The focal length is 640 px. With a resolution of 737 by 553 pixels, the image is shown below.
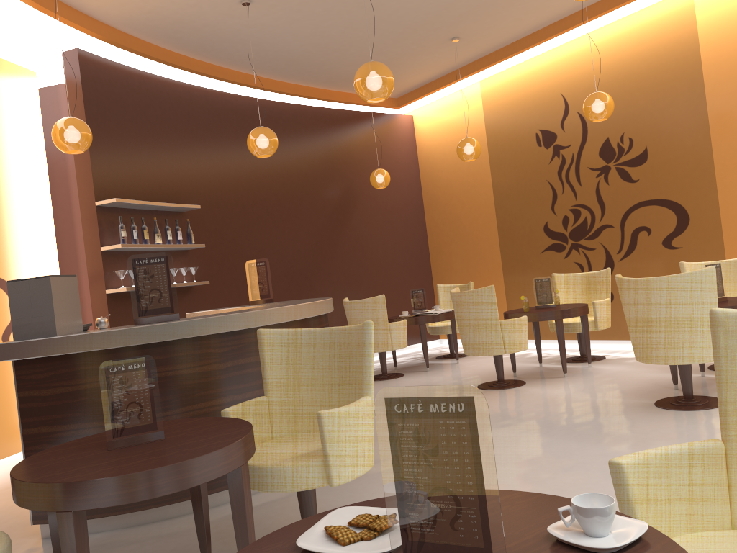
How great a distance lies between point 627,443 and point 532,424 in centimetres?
85

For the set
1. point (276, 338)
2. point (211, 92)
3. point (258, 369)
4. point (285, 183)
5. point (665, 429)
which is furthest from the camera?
point (285, 183)

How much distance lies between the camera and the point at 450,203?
9.98m

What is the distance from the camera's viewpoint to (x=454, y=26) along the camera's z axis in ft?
24.2

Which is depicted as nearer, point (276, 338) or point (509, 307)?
point (276, 338)

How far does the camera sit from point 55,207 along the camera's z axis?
7.20 metres

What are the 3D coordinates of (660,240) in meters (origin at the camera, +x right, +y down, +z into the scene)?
(3.34, -0.42, 7.30)

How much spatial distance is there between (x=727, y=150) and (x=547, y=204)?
2333 millimetres

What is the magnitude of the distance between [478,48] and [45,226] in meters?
5.59

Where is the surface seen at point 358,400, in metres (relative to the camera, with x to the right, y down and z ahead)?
(-0.05, 0.55, 2.84)

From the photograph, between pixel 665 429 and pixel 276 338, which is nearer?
pixel 276 338

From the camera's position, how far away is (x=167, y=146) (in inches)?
286

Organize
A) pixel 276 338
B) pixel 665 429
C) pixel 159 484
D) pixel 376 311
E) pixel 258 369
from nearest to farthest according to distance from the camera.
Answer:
pixel 159 484 < pixel 276 338 < pixel 258 369 < pixel 665 429 < pixel 376 311

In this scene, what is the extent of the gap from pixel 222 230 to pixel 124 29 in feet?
8.17

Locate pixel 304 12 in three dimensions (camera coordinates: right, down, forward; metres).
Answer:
(-0.66, -2.70, 6.54)

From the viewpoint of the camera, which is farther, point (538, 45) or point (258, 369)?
point (538, 45)

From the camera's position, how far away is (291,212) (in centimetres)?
880

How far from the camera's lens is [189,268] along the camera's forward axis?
23.7 ft

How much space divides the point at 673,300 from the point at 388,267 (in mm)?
5776

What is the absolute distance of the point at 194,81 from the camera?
25.7 feet

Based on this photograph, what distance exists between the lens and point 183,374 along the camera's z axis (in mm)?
3630

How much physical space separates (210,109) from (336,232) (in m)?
2.51

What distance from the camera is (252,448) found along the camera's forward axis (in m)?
2.46
